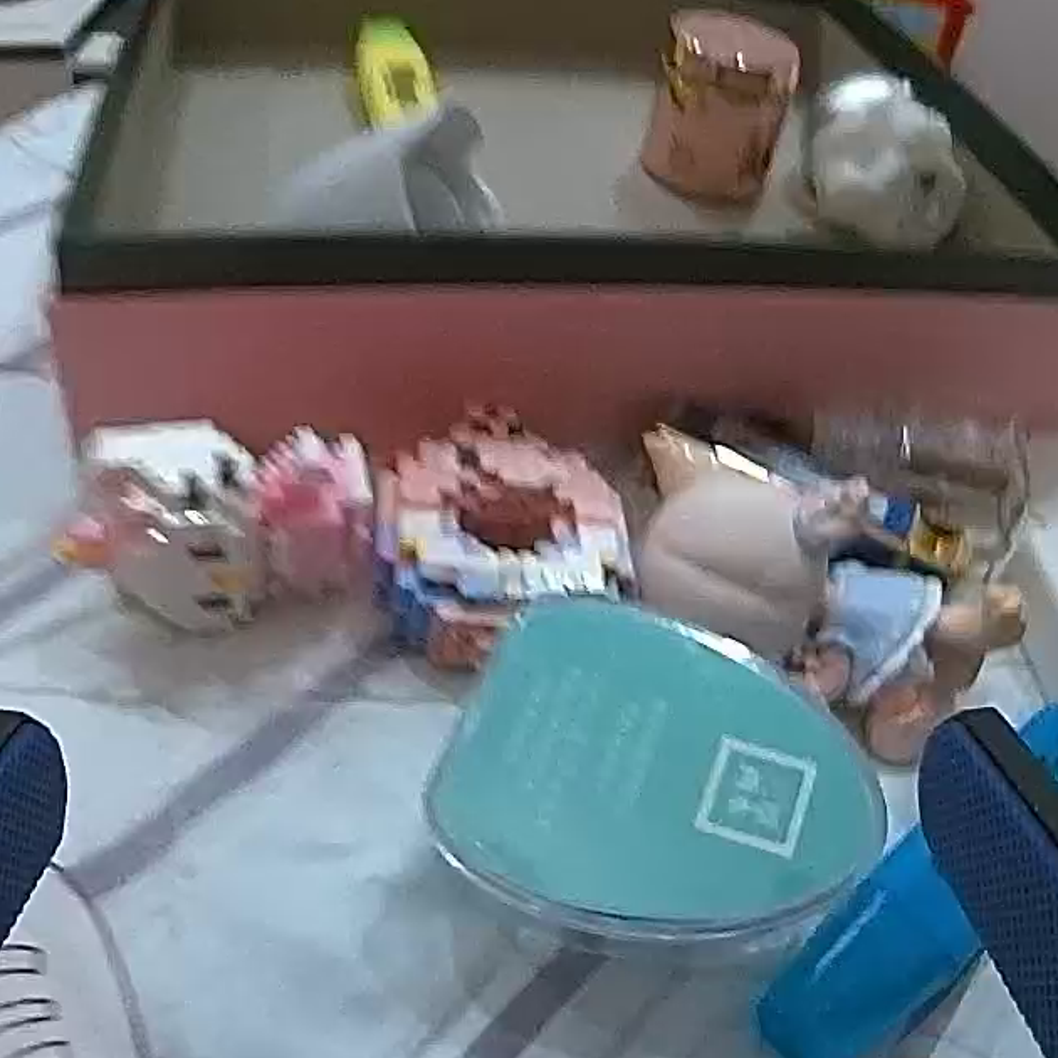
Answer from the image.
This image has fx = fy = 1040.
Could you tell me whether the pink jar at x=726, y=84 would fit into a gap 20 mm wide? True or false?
False.
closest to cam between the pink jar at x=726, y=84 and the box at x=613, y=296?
The box.
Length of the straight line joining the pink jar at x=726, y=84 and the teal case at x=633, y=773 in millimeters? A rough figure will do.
233 mm.
